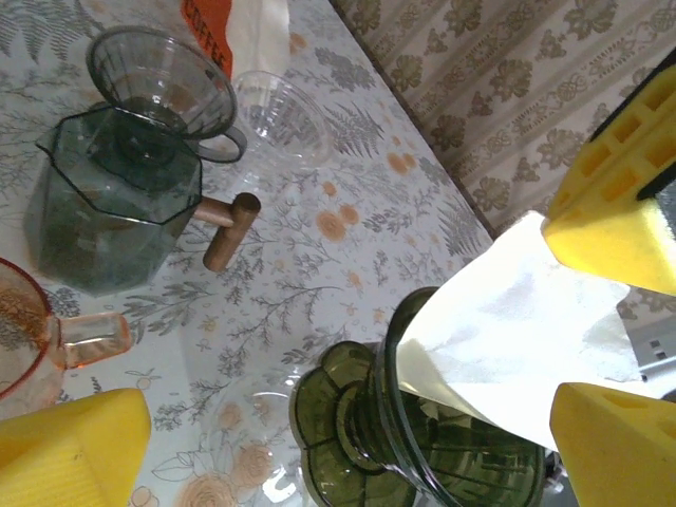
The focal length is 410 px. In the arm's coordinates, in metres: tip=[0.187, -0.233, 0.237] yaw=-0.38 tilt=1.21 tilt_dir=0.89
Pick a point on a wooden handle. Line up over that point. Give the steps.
Wooden handle: at (233, 219)
Spot straight below the gripper: (115, 502)
Error right in the image ≈ 0.009 m
Error up in the image ≈ 0.162 m
Image right, in the arm's axes = (cos(yaw), sin(yaw)) = (cos(-0.38), sin(-0.38)) = (0.929, -0.371)
Image up, in the arm's axes = (-sin(yaw), cos(yaw)) = (0.371, 0.929)
Move = error right × image right + error up × image up = 0.009 × (0.929, -0.371) + 0.162 × (0.371, 0.929) = (0.068, 0.147) m
Goal = tip + move = (0.187, -0.233) + (0.068, 0.147) = (0.255, -0.086) m
Length of the move = √(0.068² + 0.147²) = 0.162 m
Lined up to begin with (within 0.02 m)? 0.162 ≥ 0.02, so no
